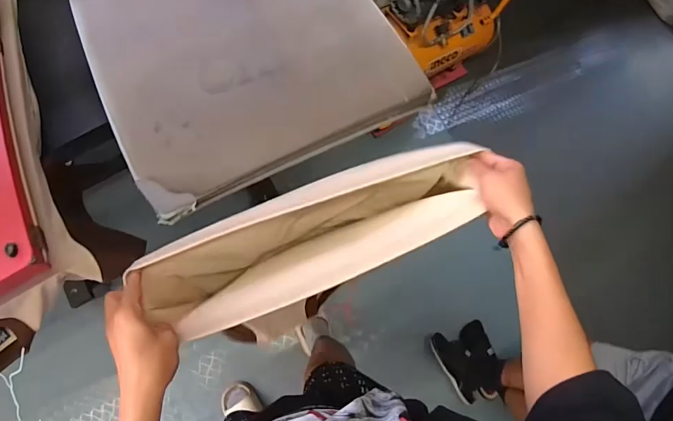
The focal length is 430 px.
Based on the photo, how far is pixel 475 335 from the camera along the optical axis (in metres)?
1.426

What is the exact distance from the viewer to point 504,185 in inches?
18.22

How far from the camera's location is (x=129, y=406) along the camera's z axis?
1.142ft

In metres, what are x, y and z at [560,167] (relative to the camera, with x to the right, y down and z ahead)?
(0.815, -0.163, 1.418)

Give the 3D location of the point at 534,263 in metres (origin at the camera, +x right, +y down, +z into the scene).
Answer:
(0.210, 0.054, 0.421)

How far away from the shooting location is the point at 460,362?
4.431ft

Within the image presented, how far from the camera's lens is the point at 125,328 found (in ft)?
1.250

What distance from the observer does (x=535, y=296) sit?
417mm

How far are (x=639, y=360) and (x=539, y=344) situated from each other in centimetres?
71.6

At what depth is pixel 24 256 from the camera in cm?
32.2

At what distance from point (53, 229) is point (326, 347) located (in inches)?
31.40

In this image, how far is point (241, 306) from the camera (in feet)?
1.454

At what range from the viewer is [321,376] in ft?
2.388

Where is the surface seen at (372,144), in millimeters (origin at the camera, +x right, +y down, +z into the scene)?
(129, -237, 1547)
